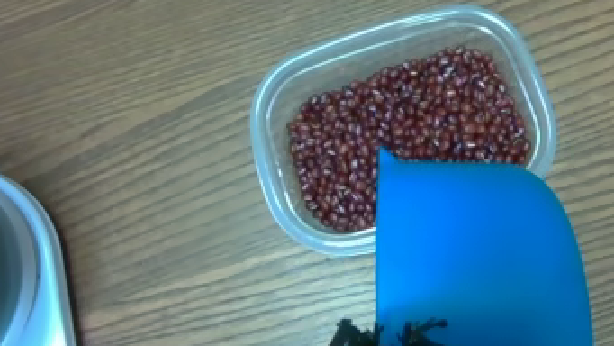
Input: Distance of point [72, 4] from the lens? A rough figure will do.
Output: The camera is 18 inches from point [72, 4].
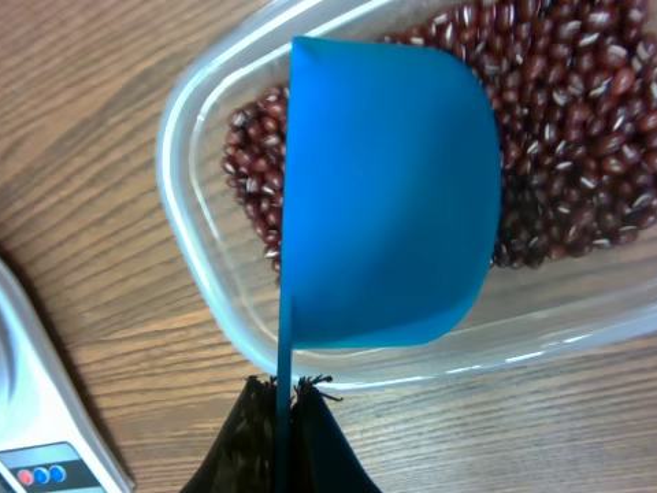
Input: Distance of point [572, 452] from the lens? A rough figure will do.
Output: The camera is 9 inches from point [572, 452].
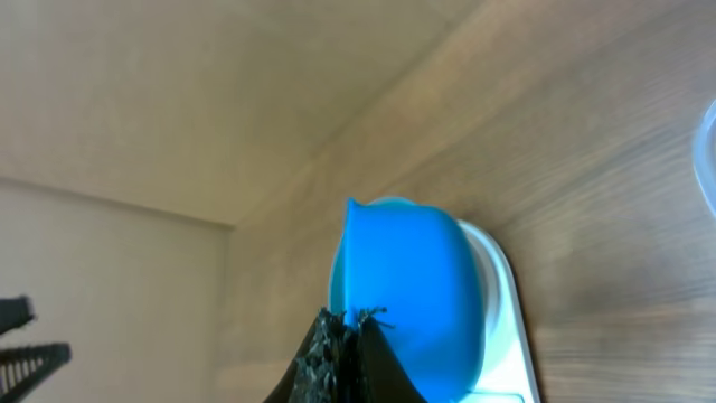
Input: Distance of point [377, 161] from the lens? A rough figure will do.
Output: The camera is 21 inches from point [377, 161].
